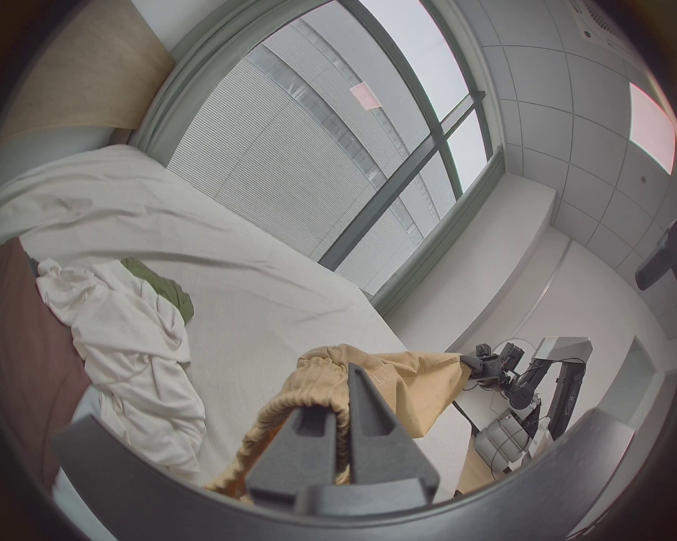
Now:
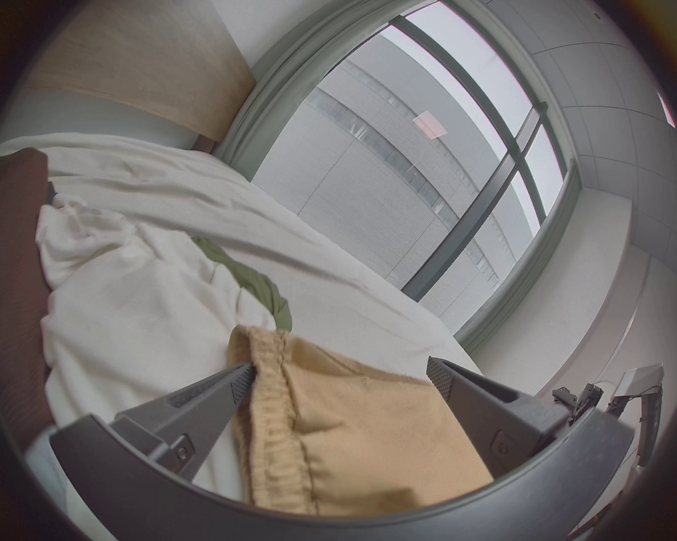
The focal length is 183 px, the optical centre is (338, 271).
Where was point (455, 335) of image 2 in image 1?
[373, 297]
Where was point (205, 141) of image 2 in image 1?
[121, 132]
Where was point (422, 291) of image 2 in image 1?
[337, 261]
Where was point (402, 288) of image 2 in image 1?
[320, 259]
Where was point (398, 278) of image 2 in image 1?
[315, 250]
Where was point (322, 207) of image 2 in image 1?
[238, 188]
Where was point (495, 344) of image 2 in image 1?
[410, 305]
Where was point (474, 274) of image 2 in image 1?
[386, 245]
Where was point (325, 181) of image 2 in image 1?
[241, 161]
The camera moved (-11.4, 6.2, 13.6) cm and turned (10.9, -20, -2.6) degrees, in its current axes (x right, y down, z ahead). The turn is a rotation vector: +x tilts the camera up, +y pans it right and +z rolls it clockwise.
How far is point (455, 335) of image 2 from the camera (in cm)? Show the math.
Match in image 1: (373, 297)
Lens distortion: too large to triangulate
Estimated depth ~ 145.6 cm
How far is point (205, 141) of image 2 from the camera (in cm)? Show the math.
Match in image 1: (121, 132)
Lens distortion: too large to triangulate
Estimated depth ~ 67.1 cm
